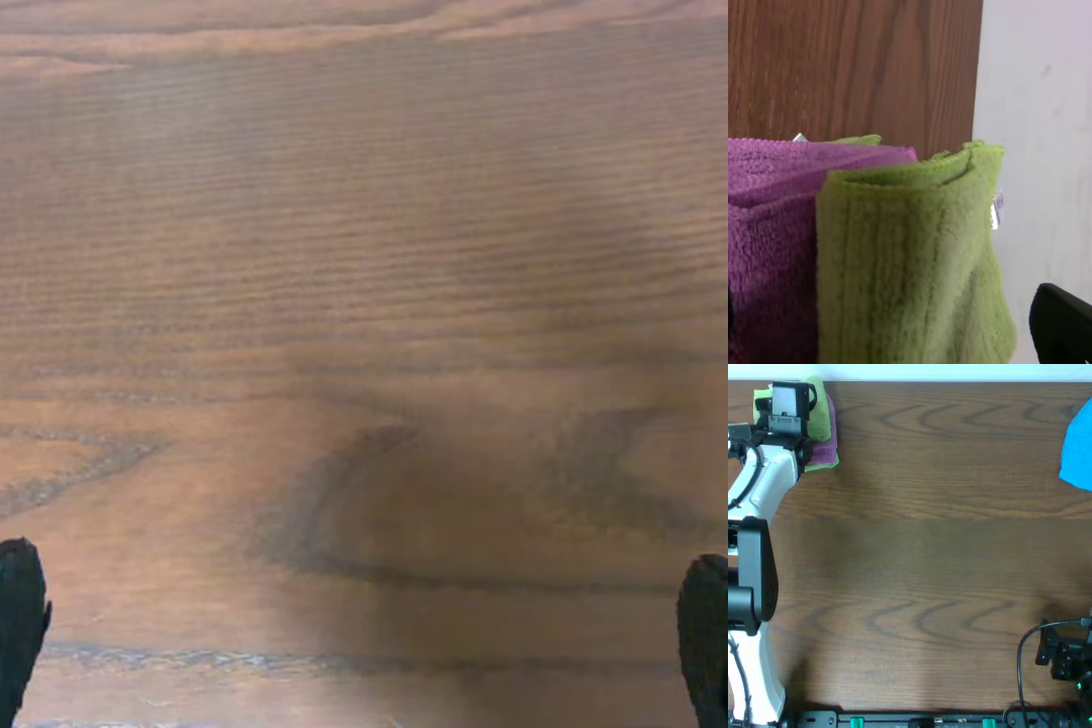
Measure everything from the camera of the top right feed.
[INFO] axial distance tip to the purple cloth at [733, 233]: 10 millimeters
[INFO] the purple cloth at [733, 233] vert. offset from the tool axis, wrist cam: Up: 16 millimeters
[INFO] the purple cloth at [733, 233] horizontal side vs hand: Left
